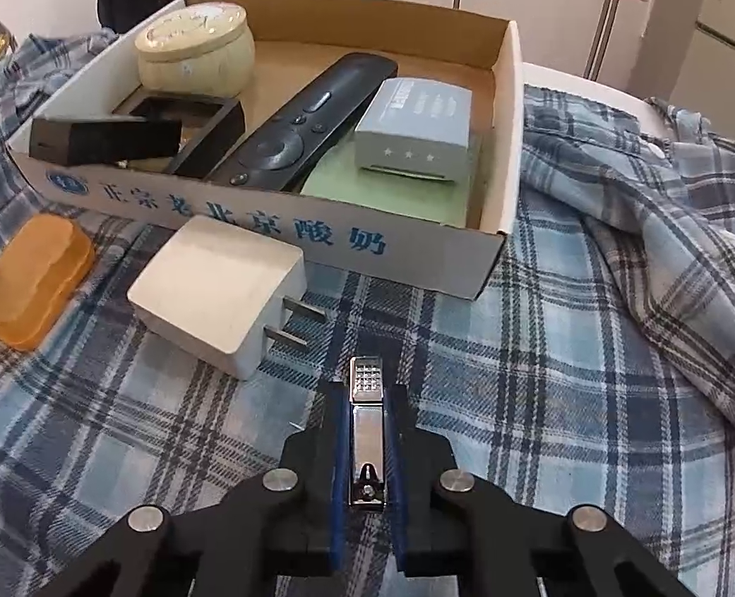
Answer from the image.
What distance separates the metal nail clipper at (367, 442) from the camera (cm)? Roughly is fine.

about 11 cm

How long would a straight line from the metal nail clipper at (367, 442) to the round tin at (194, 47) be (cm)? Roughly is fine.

about 21 cm

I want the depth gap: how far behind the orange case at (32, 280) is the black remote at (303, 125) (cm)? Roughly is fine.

about 6 cm

